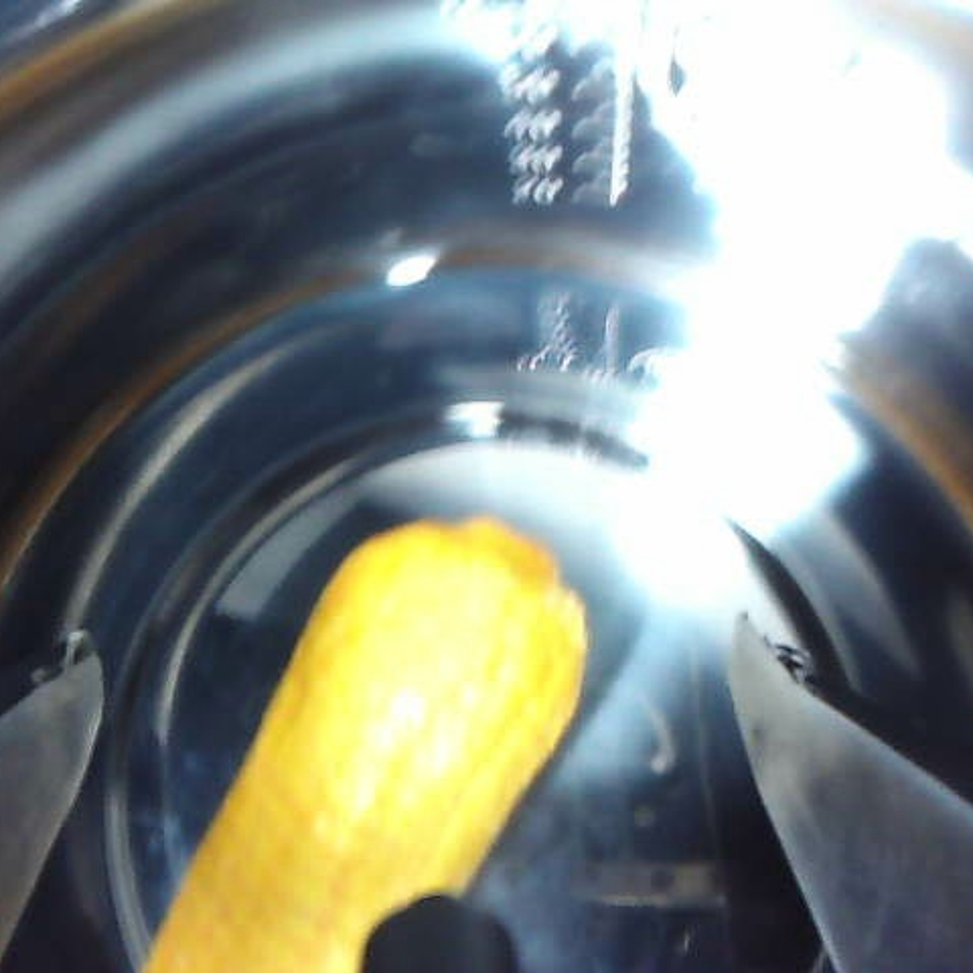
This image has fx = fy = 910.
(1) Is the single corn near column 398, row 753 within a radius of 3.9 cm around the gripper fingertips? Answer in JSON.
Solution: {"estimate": true}
